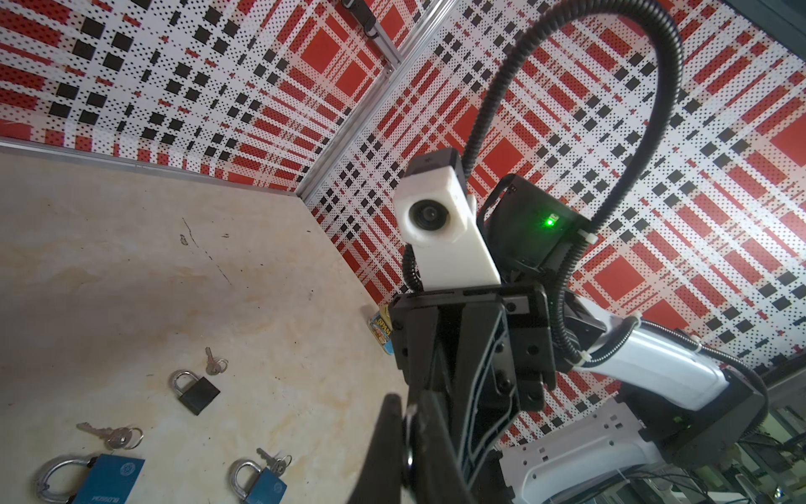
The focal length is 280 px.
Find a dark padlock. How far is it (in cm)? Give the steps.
Position in the image: (200, 394)
Edge pixels: (174, 372), (208, 404)
Size in the image = sqrt((208 - 174)**2 + (404 - 372)**2) = 47 px
Actual size ~ 5.4 cm
Distance from the camera = focal length * actual size / size in the image = 280 * 5.4 / 47 = 32.2 cm
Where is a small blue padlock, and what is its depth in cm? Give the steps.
Position in the image: (267, 487)
Edge pixels: (230, 473), (281, 480)
Size in the image = sqrt((281 - 230)**2 + (480 - 473)**2) = 51 px
Actual size ~ 5.6 cm
Distance from the camera = focal length * actual size / size in the image = 280 * 5.6 / 51 = 30.7 cm
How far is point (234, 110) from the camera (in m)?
0.589
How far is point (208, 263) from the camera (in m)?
0.474
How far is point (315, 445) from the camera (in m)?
0.406
